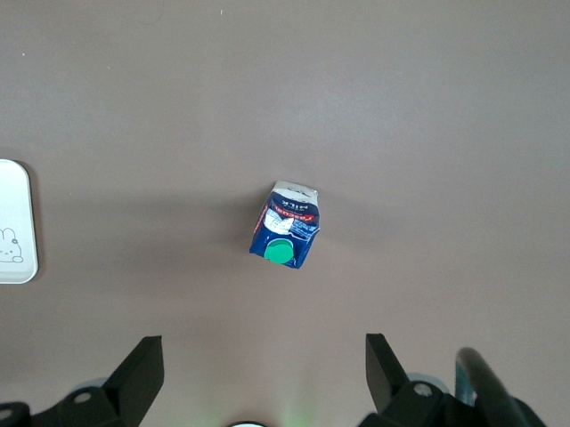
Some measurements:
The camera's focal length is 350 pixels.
finger-to-green cap gap - 249mm
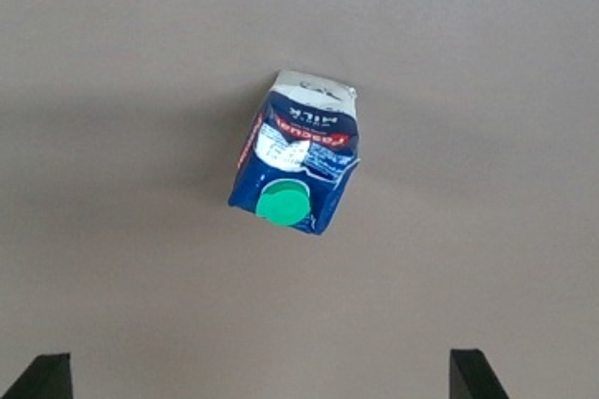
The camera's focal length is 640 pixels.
finger-to-green cap gap - 251mm
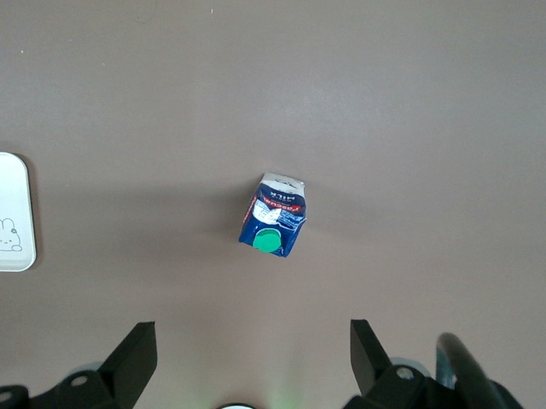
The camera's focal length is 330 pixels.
finger-to-green cap gap - 248mm
